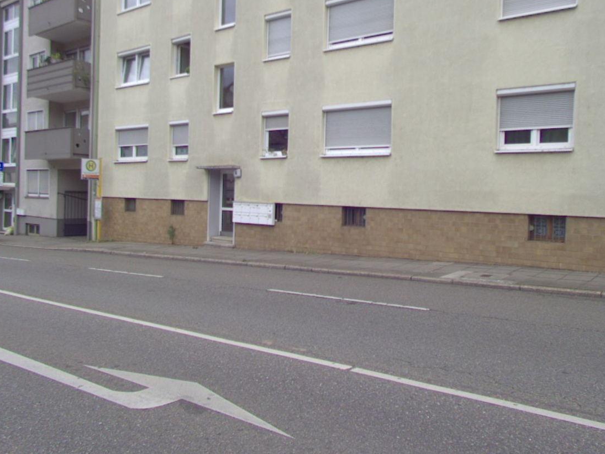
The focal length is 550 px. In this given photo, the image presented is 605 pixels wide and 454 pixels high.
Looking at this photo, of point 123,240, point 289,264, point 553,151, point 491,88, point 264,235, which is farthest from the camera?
point 123,240

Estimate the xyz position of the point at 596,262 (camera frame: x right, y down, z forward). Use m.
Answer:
(5.93, 0.69, 11.26)

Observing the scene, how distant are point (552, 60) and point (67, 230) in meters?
21.5

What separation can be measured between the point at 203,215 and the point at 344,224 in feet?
18.5

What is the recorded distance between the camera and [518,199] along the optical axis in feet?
39.7

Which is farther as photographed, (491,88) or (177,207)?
(177,207)

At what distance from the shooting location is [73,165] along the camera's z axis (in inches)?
941

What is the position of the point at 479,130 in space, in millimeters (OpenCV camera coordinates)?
(4068, -2140, 12580)

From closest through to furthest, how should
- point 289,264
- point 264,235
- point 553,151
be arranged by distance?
point 553,151 < point 289,264 < point 264,235

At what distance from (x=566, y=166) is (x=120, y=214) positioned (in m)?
16.3

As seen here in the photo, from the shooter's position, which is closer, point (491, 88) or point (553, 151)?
point (553, 151)

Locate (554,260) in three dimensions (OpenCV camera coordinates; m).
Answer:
(5.31, 0.68, 11.76)

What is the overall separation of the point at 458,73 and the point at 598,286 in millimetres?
5668

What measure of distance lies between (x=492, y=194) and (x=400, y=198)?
2.32 m

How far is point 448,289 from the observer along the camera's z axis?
33.0 feet

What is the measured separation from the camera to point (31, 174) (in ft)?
87.4

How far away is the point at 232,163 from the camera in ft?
57.8

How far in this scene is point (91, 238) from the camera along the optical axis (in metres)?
23.0

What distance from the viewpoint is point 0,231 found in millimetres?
29132

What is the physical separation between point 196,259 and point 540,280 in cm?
906

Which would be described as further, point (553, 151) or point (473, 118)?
point (473, 118)

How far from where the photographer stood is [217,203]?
18.6m

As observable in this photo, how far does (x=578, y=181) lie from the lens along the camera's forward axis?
11371mm
